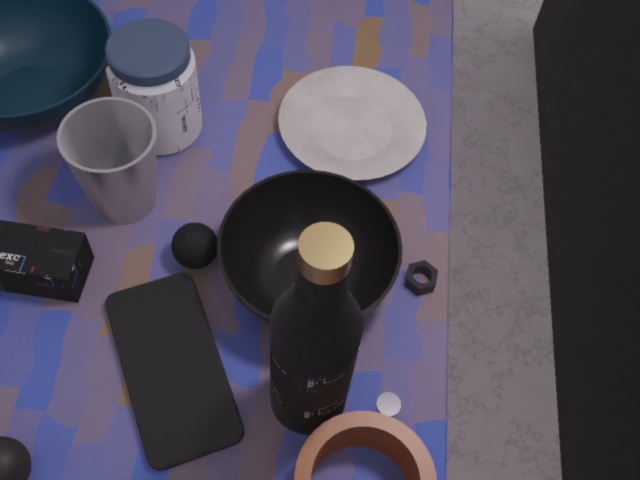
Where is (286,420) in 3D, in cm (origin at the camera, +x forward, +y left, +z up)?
(57.7, 2.5, -13.6)

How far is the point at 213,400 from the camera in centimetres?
59.1

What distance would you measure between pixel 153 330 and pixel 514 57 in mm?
1307

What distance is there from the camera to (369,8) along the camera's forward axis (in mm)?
847

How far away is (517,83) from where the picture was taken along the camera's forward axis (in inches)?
65.15

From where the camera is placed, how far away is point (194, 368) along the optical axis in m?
0.604

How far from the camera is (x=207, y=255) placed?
0.637 m

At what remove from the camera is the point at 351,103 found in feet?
2.514

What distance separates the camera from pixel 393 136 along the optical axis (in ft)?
2.445

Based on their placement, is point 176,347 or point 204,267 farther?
point 204,267

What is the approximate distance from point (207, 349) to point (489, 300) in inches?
33.53

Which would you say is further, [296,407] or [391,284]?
[391,284]

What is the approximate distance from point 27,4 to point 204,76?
0.186 metres

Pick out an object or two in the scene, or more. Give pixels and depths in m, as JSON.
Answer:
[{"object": "jar", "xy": [157, 78], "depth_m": 0.637}, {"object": "plate", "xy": [352, 122], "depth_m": 0.753}]

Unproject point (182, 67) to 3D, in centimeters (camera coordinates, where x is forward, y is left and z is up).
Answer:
(64.8, 11.7, 14.6)

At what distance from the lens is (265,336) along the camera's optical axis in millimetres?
631

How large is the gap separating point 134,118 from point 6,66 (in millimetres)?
208

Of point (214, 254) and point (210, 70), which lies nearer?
point (214, 254)
